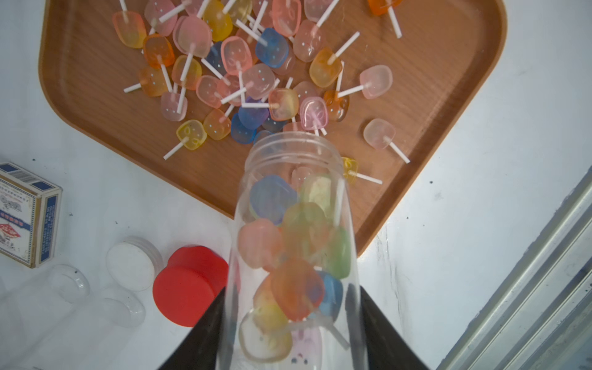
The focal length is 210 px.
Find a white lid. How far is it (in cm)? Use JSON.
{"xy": [134, 258], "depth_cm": 21.4}
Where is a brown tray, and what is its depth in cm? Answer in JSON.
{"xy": [442, 58], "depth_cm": 15.0}
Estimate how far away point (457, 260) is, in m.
0.191
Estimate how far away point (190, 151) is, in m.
0.184
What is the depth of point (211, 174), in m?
0.187
